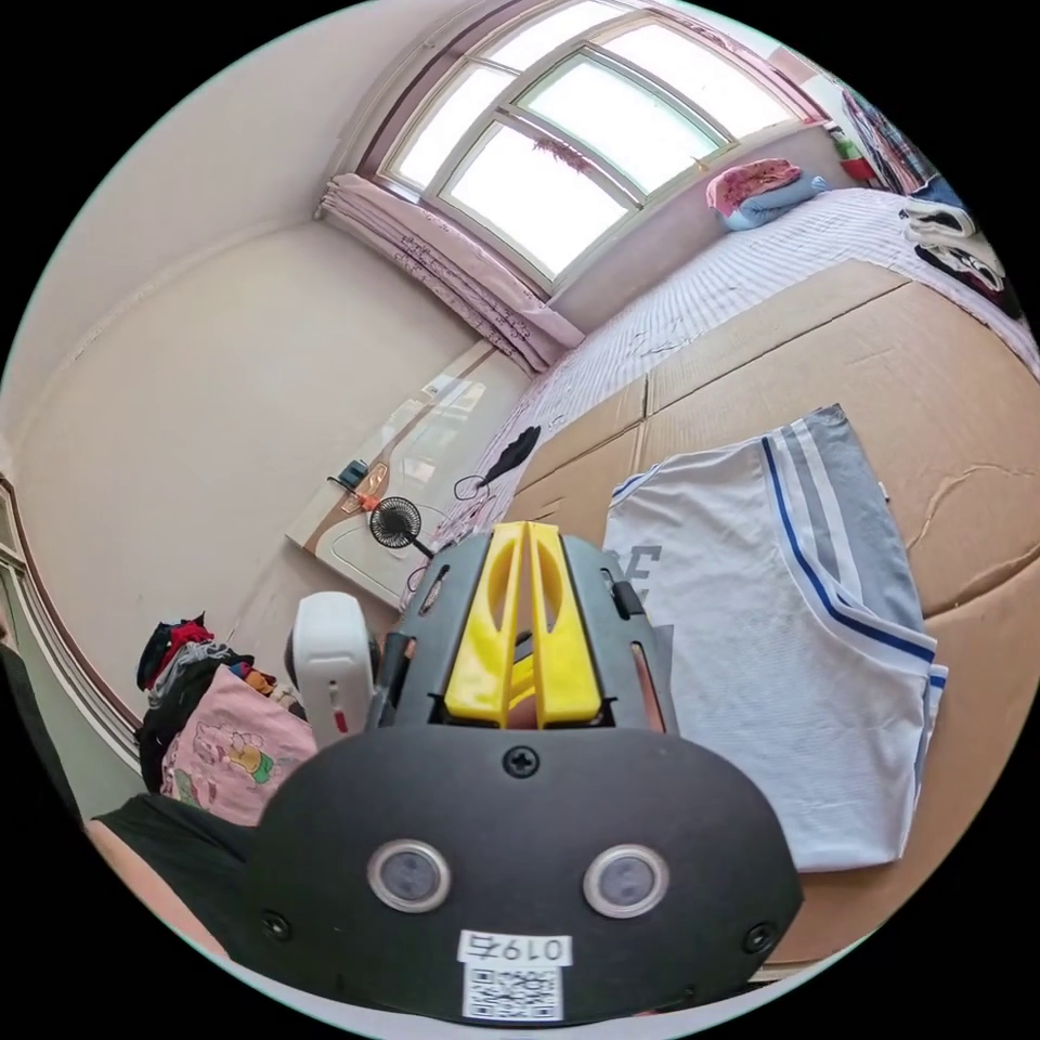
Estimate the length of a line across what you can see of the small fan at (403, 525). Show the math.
Physical size ≈ 22.4 cm
Edges: (398, 548), (410, 502)
Size in pixels = √((410 - 398)² + (548 - 502)²) = 48 px
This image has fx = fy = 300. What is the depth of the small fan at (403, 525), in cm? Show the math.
Distance = focal length × physical size / size in pixels = 300 × 22.4 / 48 = 140.0 cm
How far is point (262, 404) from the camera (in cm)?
151.7
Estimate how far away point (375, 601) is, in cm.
165.1
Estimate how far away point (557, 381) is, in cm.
217.0
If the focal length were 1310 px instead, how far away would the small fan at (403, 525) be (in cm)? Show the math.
Distance = focal length × physical size / size in pixels = 1310 × 22.4 / 48 = 611.3 cm
